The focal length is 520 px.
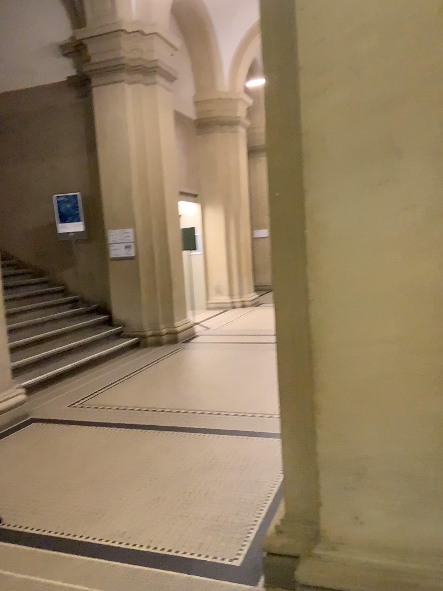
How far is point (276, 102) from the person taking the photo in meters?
2.18

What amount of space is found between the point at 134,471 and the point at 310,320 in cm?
204

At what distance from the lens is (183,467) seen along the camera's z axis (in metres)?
3.54

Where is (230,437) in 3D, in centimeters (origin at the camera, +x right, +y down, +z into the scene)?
(7, 110, 403)

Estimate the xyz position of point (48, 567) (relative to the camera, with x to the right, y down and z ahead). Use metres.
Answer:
(-0.83, 1.31, 2.50)

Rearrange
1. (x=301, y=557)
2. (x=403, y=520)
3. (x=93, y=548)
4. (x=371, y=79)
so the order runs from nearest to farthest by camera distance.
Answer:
(x=371, y=79) → (x=403, y=520) → (x=301, y=557) → (x=93, y=548)

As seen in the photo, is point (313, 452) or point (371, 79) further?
point (313, 452)

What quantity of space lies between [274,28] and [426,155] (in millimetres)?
829

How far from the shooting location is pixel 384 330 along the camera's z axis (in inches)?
75.7

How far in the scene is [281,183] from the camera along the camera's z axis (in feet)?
7.19

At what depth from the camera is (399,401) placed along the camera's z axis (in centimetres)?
194

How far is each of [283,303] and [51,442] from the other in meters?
2.76

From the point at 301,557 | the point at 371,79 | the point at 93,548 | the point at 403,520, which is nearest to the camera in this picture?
the point at 371,79

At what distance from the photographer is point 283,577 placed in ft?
7.44

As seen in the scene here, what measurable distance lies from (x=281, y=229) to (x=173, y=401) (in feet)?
10.2

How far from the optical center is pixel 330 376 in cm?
201

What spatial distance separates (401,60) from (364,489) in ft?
5.17

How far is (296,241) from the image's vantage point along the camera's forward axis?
2.16 meters

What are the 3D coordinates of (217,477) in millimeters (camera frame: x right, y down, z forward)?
(-23, 1171, 3361)

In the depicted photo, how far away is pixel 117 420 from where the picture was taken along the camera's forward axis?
4537mm

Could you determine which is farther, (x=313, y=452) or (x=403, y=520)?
(x=313, y=452)

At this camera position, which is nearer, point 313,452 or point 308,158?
point 308,158

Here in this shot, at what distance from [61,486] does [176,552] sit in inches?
44.6
